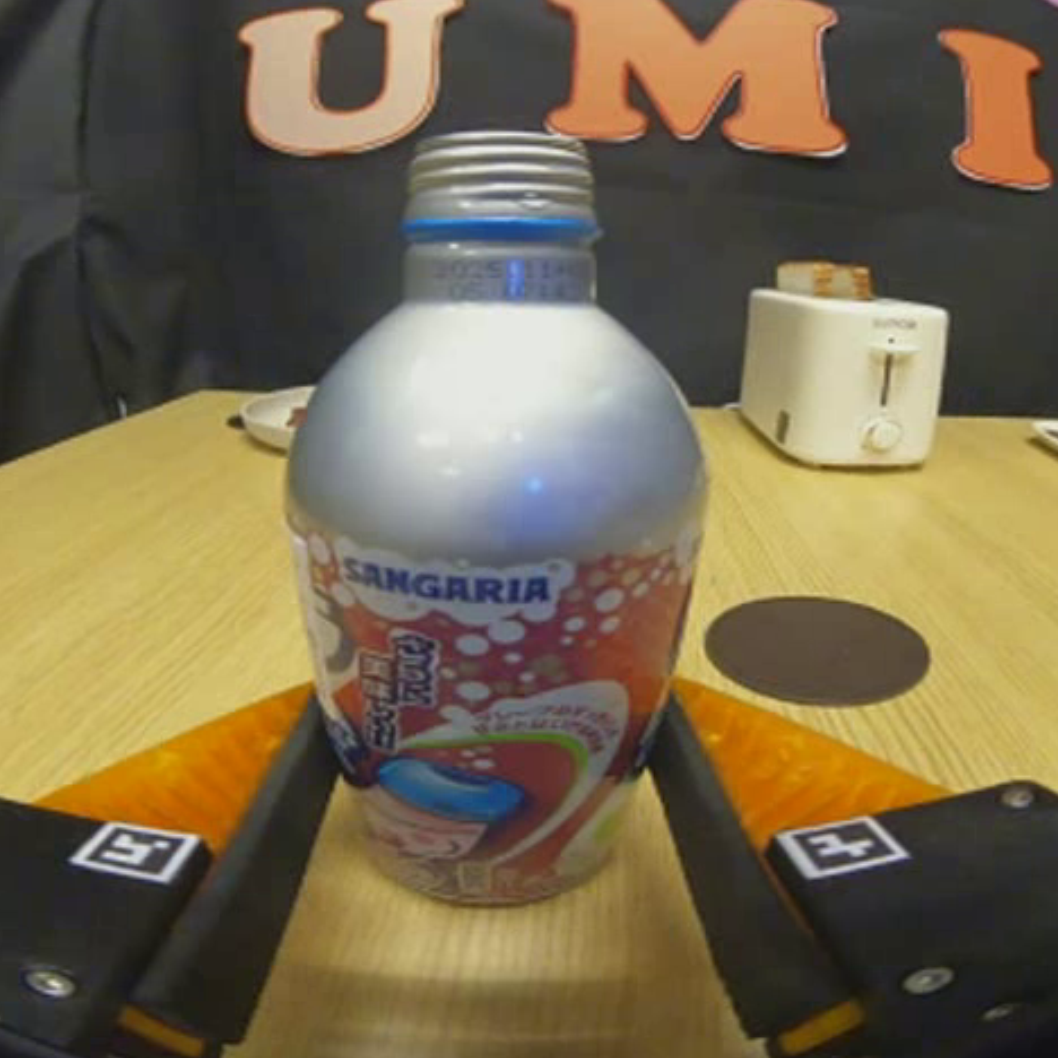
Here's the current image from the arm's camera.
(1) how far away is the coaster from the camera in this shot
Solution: 26.3 centimeters.
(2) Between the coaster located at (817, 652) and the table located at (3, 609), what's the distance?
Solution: I'd say 35.7 centimeters.
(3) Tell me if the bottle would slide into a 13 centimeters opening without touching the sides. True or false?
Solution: true
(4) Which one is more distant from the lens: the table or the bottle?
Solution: The table lies farther out.
